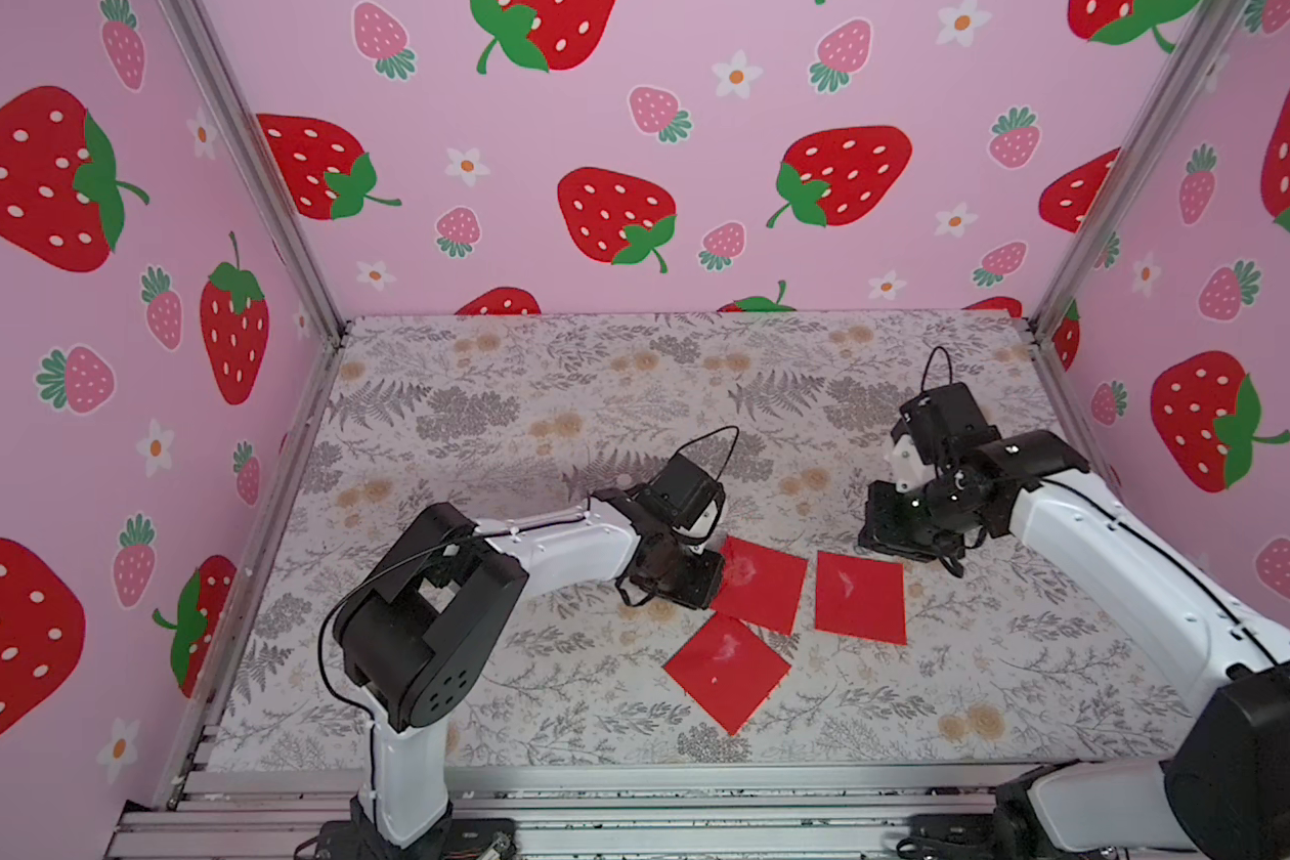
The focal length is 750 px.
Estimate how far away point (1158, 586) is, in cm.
48.6
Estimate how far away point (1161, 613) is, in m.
0.470
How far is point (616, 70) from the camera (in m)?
0.958
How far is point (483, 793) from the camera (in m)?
0.819
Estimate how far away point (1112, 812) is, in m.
0.561
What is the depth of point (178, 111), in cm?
89.9
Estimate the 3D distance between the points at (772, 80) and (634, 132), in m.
0.193
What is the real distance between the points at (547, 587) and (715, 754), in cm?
36.6
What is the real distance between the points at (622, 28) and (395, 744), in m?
0.808
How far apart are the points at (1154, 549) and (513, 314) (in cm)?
96.4
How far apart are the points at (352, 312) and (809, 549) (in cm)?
82.7
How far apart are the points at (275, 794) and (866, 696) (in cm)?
66.6
